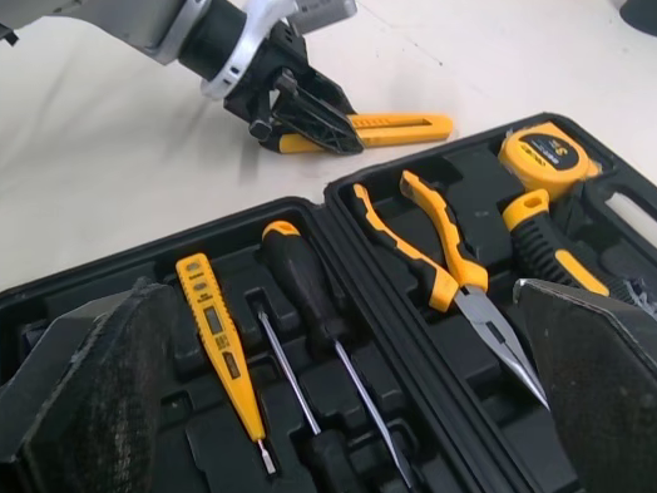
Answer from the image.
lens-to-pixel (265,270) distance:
27.8 centimeters.
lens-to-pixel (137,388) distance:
7.5 centimeters.
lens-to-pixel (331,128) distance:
34.5 centimeters.
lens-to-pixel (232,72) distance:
30.8 centimeters.
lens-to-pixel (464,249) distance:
27.8 centimeters.
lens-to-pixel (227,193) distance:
34.1 centimeters.
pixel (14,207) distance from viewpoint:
33.2 centimeters.
